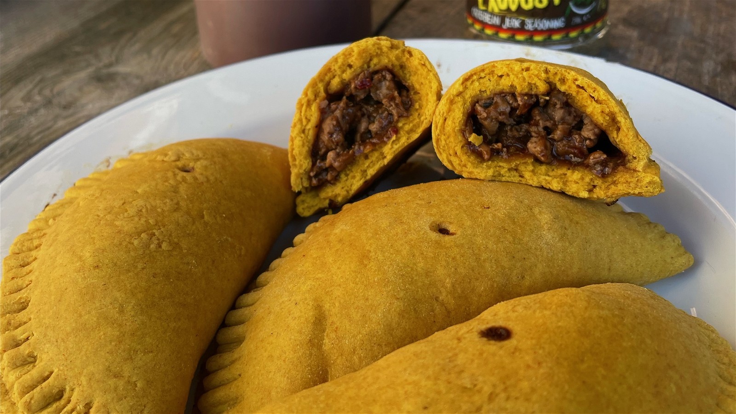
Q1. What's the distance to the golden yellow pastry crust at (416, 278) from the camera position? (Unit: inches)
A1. 7.9

